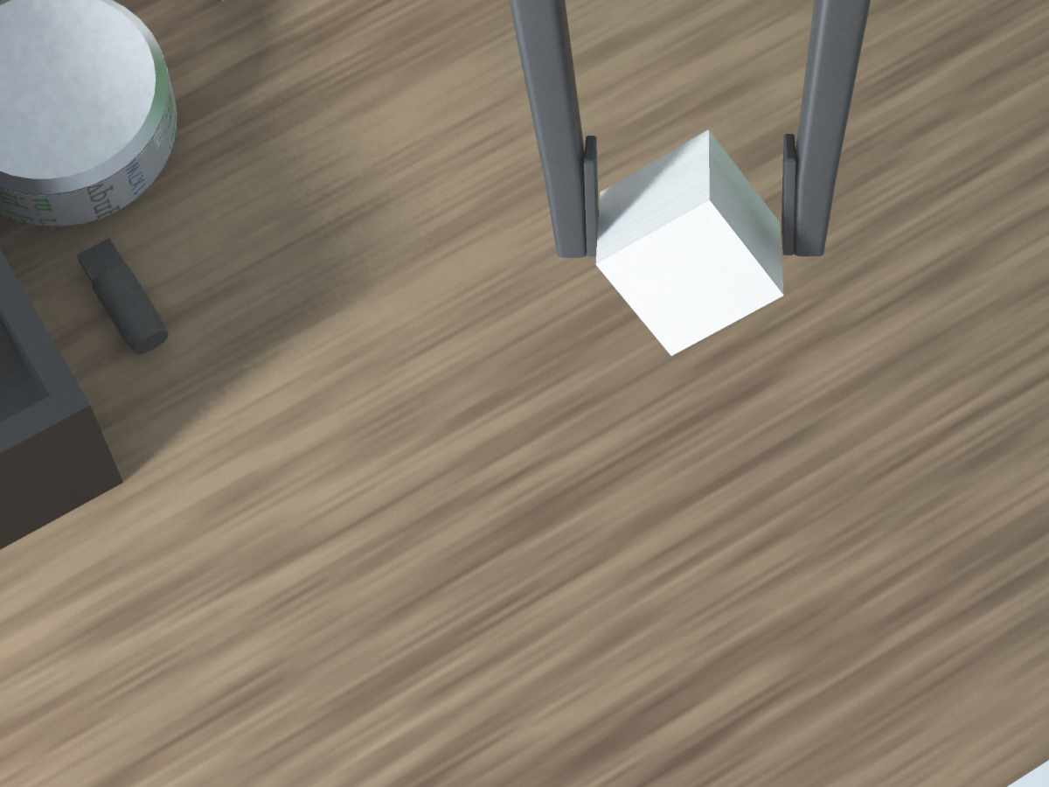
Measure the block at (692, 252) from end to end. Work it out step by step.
Actual size ≈ 4.0 cm
Opposite edges: (643, 167), (733, 322)
Size in the image = sqrt((733 - 643)^2 + (322 - 167)^2) = 179 px
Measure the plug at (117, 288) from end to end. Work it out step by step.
Actual size ≈ 4.5 cm
Opposite edges: (92, 246), (154, 348)
Size in the image = sqrt((154 - 92)^2 + (348 - 246)^2) = 119 px
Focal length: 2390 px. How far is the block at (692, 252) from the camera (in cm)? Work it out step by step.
Distance = focal length * actual size / size in the image = 2390 * 4.0 / 179 = 53.4 cm
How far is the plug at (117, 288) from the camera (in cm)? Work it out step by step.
Distance = focal length * actual size / size in the image = 2390 * 4.5 / 119 = 90.4 cm
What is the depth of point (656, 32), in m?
0.915
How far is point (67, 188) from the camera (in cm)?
85.2
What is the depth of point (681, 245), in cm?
50.6
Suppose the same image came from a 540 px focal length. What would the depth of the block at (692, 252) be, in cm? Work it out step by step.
Distance = focal length * actual size / size in the image = 540 * 4.0 / 179 = 12.1 cm
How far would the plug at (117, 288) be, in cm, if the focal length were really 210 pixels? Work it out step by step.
Distance = focal length * actual size / size in the image = 210 * 4.5 / 119 = 7.9 cm
